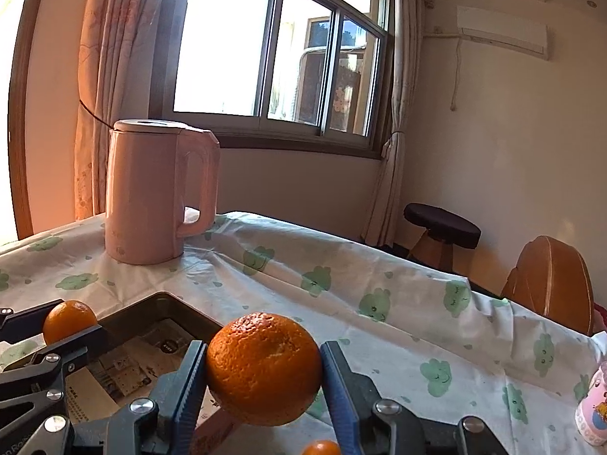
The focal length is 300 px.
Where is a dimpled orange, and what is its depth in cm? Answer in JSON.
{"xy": [262, 358], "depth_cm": 9.9}
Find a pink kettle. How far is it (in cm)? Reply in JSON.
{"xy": [148, 228], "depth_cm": 43.0}
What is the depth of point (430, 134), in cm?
200.1
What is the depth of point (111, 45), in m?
0.674
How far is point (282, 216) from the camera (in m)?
1.724
